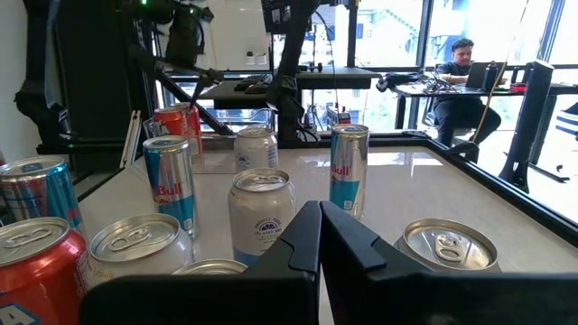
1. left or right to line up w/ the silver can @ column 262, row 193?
Left.
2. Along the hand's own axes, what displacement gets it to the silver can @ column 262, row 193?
Left: 1.5 inches; down: 2.4 inches; forward: 5.4 inches.
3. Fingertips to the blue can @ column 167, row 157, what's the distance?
10.6 inches.
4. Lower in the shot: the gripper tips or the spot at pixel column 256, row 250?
The spot at pixel column 256, row 250.
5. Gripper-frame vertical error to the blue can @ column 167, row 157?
Down: 2.1 inches.
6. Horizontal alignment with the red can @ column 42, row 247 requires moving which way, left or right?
Left.
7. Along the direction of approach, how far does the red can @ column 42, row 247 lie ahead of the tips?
2.5 inches.
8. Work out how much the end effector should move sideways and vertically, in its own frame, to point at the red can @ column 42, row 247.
Left: 7.0 inches; down: 2.5 inches.
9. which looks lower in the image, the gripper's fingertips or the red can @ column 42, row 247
The red can @ column 42, row 247.
